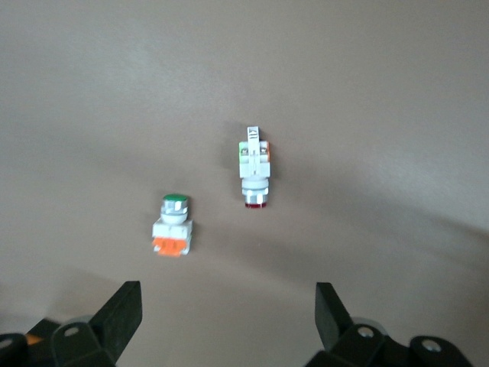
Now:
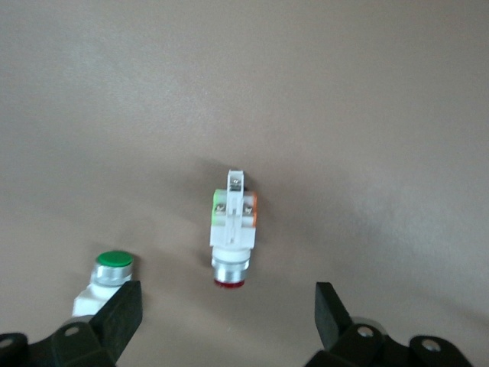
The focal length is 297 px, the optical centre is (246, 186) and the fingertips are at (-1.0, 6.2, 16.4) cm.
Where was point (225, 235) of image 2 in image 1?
[249, 169]
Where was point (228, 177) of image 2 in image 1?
[247, 130]
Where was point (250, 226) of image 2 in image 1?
[266, 162]
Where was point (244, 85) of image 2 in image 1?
[252, 65]
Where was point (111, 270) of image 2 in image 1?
[174, 203]
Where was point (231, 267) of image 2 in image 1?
[255, 192]
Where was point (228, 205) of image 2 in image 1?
[250, 148]
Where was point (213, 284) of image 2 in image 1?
[245, 208]
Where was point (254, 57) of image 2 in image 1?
[257, 45]
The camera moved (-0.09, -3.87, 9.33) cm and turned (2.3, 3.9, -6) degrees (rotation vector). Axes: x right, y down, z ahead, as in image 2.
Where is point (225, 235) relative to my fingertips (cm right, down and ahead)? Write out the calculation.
Same point in image 1: (249, 169)
Lens distortion: small
With the camera's turn undone = (249, 169) rotated by (-2.3, -3.9, 6) degrees = (230, 180)
Shift in y = 180 − 235 = -55 px
Pixels from centre = 180 − 186 = -6 px
Depth = (focal length × move down − pixels from centre × move ahead) / shift = (297 × (-3.87) − (-6) × 9.33) / (-55) = (-1149.39 − (-55.98)) / (-55) = -1093.41 / (-55) = 19.9 cm
Right of the camera = (x − centre x) × depth / focal length = (225 − 246) × 19.9 / 297 = -1.4 cm
Down from the camera = (y − centre y) × depth / focal length = (235 − 186) × 19.9 / 297 = 3.3 cm
From the fingertips = (right, down, depth) − fingertips = (-1.4, 3.3, 19.9) − (-1.0, 6.2, 16.4) = (-0.4, -2.9, 3.5) cm
Would the fingertips close on that exact spot? no
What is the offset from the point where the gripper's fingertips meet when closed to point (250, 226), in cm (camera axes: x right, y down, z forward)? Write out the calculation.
Same point in image 1: (266, 162)
Lens distortion: small
With the camera's turn undone = (266, 162) rotated by (-2.3, -3.9, 6) degrees = (248, 175)
Shift in y = 175 − 226 = -51 px
Pixels from centre = 175 − 186 = -11 px
Depth = (focal length × move down − pixels from centre × move ahead) / shift = (297 × (-3.87) − (-11) × 9.33) / (-51) = (-1149.39 − (-102.63)) / (-51) = -1046.76 / (-51) = 20.5 cm
Right of the camera = (x − centre x) × depth / focal length = (250 − 246) × 20.5 / 297 = 0.3 cm
Down from the camera = (y − centre y) × depth / focal length = (226 − 186) × 20.5 / 297 = 2.8 cm
From the fingertips = (right, down, depth) − fingertips = (0.3, 2.8, 20.5) − (-1.0, 6.2, 16.4) = (1.3, -3.4, 4.1) cm
Would the fingertips close on that exact spot? no
